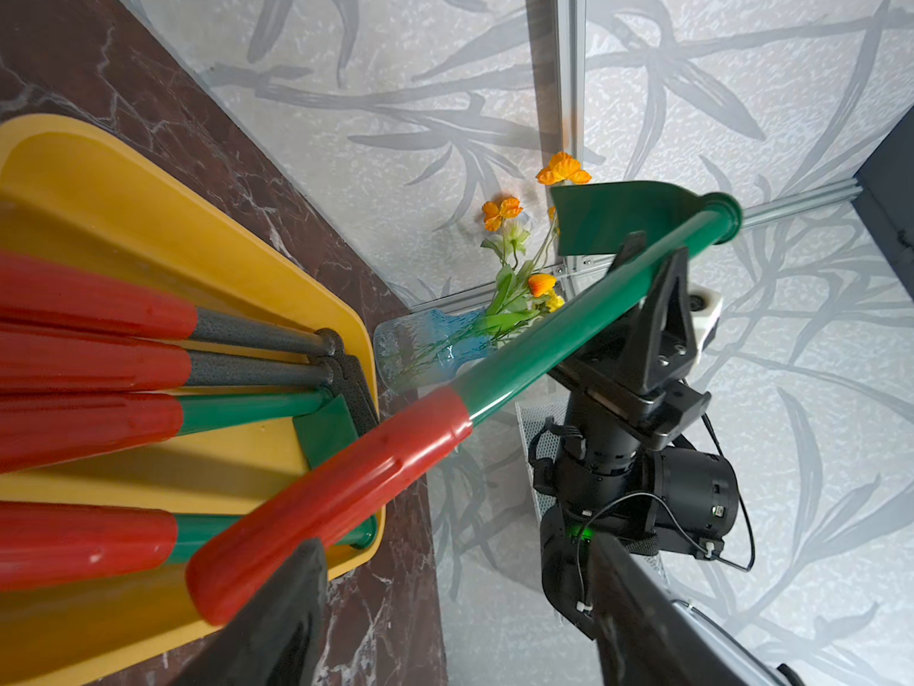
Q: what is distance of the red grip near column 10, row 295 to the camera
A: Close to 0.143 m.
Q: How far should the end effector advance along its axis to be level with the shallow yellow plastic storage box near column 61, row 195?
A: 0.182 m more.
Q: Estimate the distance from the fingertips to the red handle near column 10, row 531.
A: Roughly 0.154 m.
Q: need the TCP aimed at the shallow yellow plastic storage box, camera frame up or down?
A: Up, toward the shallow yellow plastic storage box.
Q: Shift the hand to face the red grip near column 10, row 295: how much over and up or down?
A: Shift it 0.163 m left and 0.035 m up.
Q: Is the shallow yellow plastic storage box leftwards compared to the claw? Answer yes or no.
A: yes
